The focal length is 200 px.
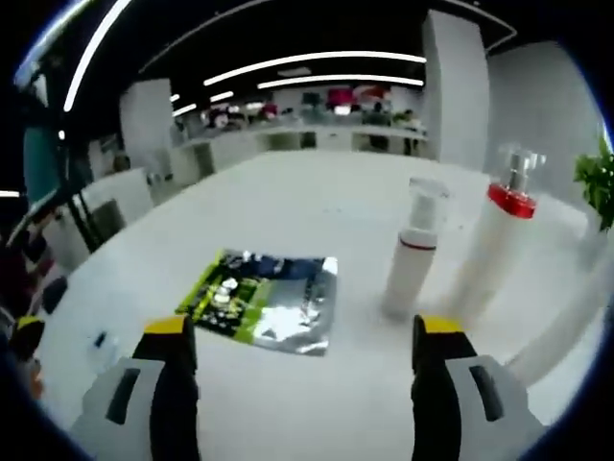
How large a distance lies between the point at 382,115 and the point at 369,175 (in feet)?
12.986

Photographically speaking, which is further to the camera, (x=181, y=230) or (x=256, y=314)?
(x=181, y=230)

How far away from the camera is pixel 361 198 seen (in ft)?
1.286

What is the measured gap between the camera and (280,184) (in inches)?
19.16

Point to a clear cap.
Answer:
[428,207]

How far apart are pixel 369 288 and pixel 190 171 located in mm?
3582

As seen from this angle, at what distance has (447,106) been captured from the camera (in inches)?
61.39

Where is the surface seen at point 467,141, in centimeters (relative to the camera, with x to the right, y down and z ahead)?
(190.9, -102.7, 165.6)

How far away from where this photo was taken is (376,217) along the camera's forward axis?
0.324 meters

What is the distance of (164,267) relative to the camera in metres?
0.242

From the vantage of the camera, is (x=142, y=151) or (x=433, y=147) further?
(x=142, y=151)

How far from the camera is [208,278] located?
0.223 metres

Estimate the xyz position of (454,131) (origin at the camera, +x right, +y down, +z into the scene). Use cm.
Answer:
(171.6, -112.7, 167.4)

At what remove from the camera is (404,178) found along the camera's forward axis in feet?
1.641

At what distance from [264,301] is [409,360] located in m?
0.149

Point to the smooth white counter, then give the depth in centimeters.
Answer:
(288, 202), 39.5 centimeters

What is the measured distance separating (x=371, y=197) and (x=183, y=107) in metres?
4.898

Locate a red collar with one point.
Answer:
(511,201)

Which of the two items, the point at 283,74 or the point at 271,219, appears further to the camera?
the point at 283,74

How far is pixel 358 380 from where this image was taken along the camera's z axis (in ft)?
0.395
